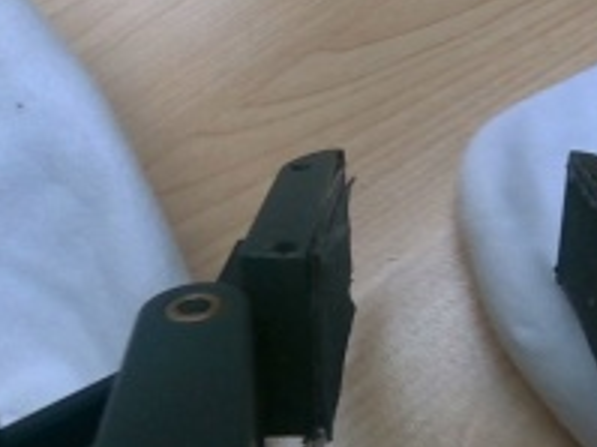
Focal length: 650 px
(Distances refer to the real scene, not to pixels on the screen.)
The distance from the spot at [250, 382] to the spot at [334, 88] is 102 mm.
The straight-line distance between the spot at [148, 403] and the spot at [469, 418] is 72 mm.
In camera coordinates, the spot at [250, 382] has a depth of 66 mm.
